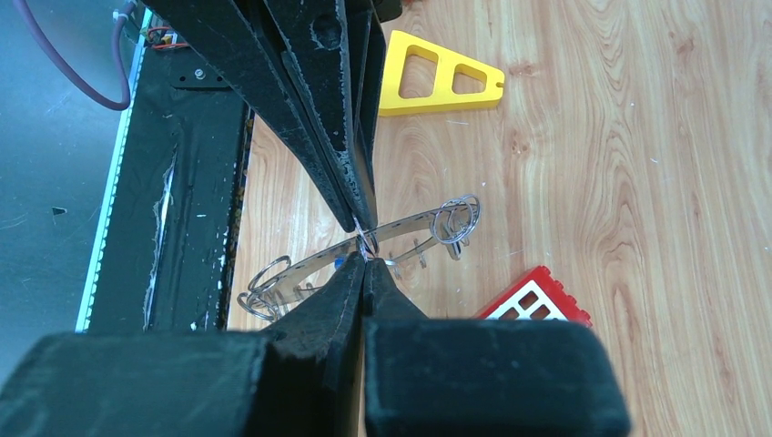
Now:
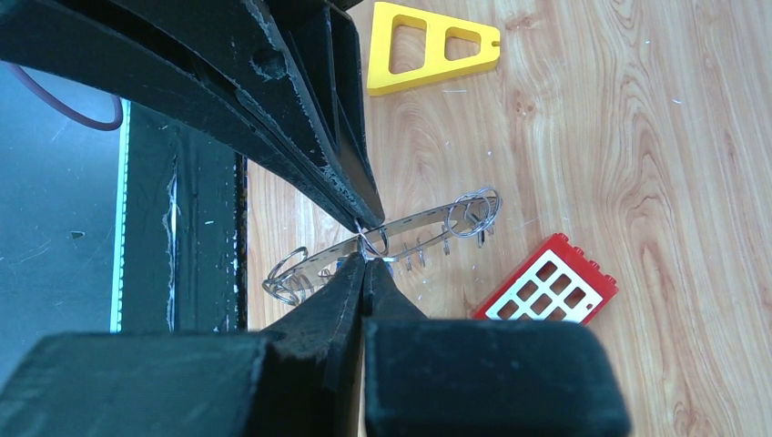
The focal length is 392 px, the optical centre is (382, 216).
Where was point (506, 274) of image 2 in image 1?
[489, 300]
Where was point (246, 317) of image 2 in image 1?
[226, 316]
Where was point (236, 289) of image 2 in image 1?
[220, 285]
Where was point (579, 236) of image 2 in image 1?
[559, 271]
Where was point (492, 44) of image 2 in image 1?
[497, 84]
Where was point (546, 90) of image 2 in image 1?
[541, 134]
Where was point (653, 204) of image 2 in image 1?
[626, 250]
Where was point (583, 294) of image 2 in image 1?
hidden
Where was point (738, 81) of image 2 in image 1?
[706, 150]
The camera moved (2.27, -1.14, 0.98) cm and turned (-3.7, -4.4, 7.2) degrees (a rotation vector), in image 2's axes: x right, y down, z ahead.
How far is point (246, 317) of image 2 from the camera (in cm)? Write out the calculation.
In image 1: (226, 316)
Lens distortion: small
With the camera's turn undone = (226, 316) rotated by (3.7, 4.4, -7.2) degrees = (273, 303)
Shift in x = 273 − 246 = 27 px
Pixels from centre = 273 − 382 = -109 px
Depth = (focal length × move right − pixels from centre × move ahead) / shift = (392 × 2.27 − (-109) × 0.98) / 27 = (889.84 − (-106.82)) / 27 = 996.66 / 27 = 36.9 cm
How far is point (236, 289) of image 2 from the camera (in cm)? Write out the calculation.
In image 1: (220, 285)
Lens distortion: small
With the camera's turn undone = (220, 285) rotated by (3.7, 4.4, -7.2) degrees = (264, 275)
Shift in x = 264 − 236 = 28 px
Pixels from centre = 264 − 382 = -118 px
Depth = (focal length × move right − pixels from centre × move ahead) / shift = (392 × 2.27 − (-118) × 0.98) / 28 = (889.84 − (-115.64)) / 28 = 1005.48 / 28 = 35.9 cm
